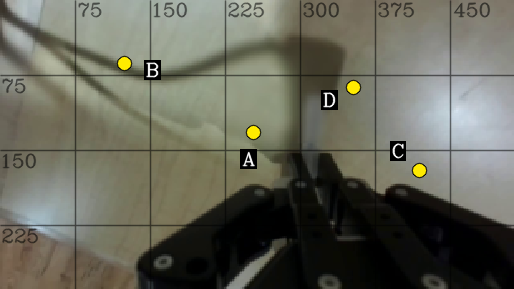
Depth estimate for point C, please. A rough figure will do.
0.18 m
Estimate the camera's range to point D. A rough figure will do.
0.16 m
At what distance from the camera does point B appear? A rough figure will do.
0.16 m
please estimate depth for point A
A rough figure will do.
0.18 m
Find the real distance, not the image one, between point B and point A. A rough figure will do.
0.08 m
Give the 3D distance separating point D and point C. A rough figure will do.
0.07 m
